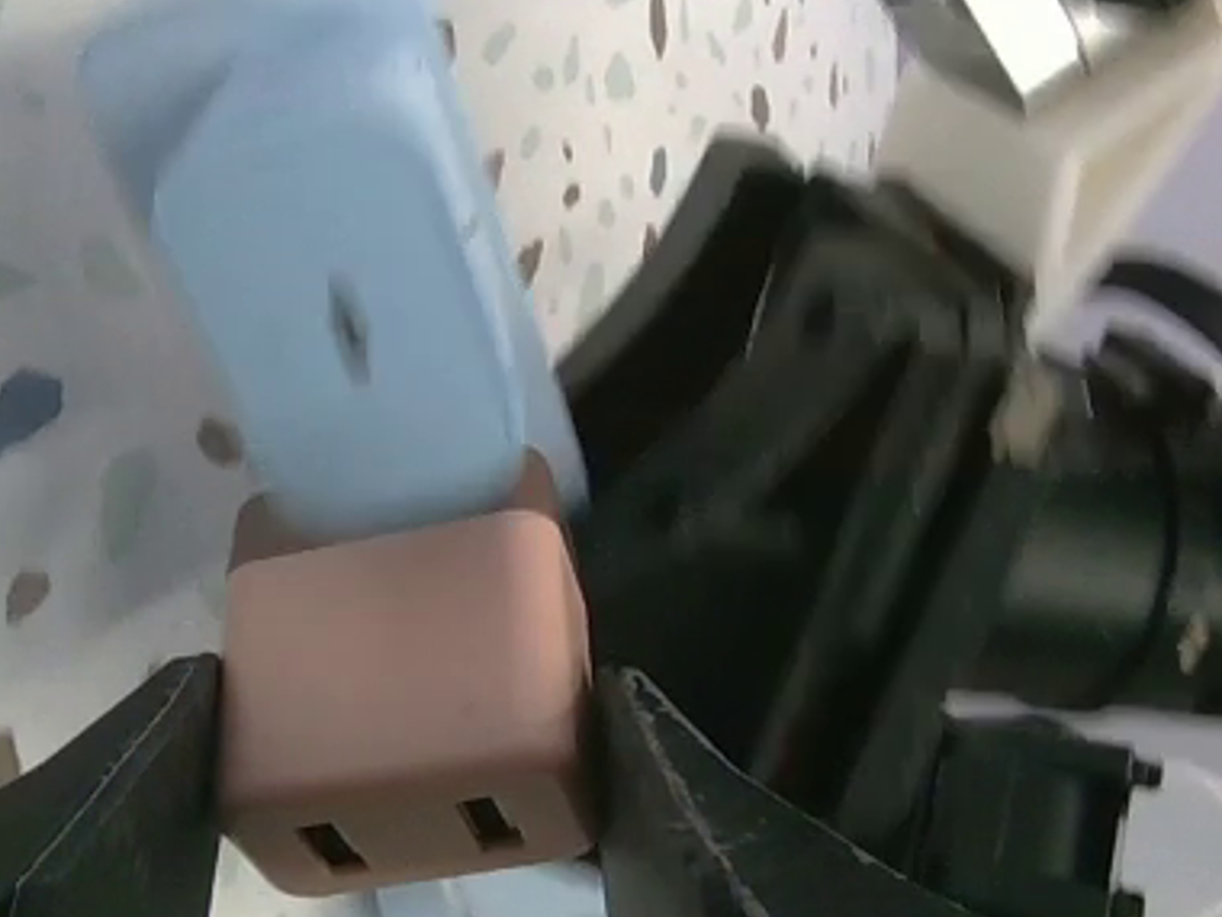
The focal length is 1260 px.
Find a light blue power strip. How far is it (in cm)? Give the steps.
Location: (274, 107)
Edges: (186, 304), (494, 201)
Size in the image = sqrt((494 - 186)^2 + (304 - 201)^2) = 325 px
Physical size: about 3.2 cm
Distance from the camera = focal length * physical size / size in the image = 1260 * 3.2 / 325 = 12.4 cm
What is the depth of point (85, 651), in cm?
22.0
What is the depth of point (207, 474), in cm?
24.2
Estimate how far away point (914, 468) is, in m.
0.154
